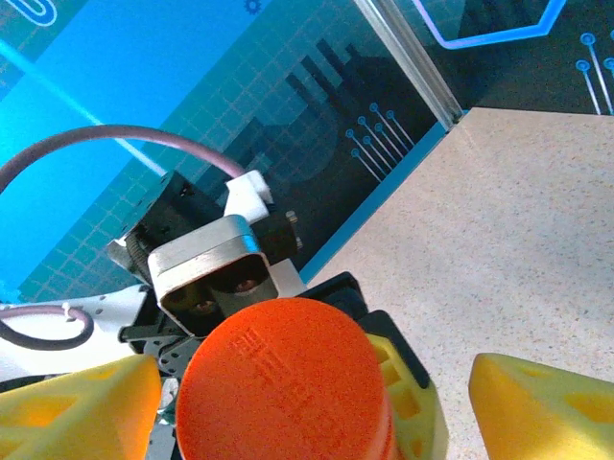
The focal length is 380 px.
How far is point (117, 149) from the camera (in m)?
0.65
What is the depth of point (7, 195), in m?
0.62
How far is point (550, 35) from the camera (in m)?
0.50
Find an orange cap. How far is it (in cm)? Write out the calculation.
Location: (282, 379)
Endpoints: (182, 379), (383, 379)
Span in pixels = 383 - 182 = 201 px
Physical span ≈ 4.6 cm
Distance from the camera = focal length * physical span / span in pixels = 380 * 4.6 / 201 = 8.7 cm
